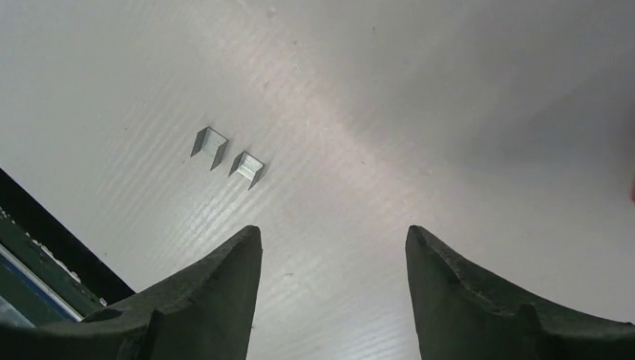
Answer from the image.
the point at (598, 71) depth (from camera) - 0.127 metres.
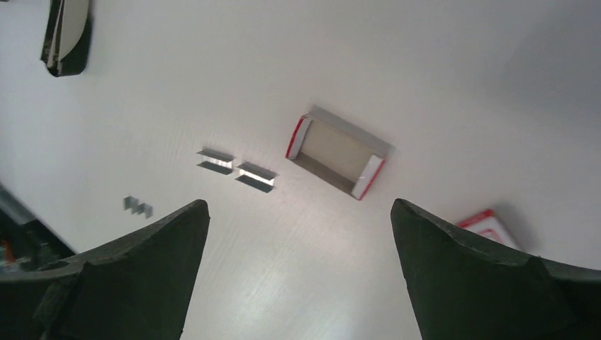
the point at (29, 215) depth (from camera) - 0.464 metres.
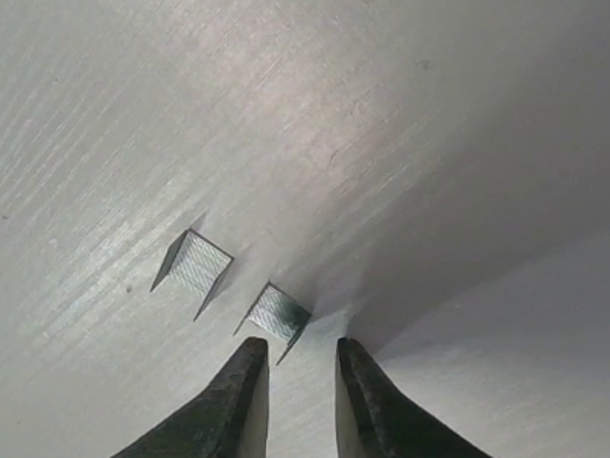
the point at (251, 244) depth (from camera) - 0.143 metres.
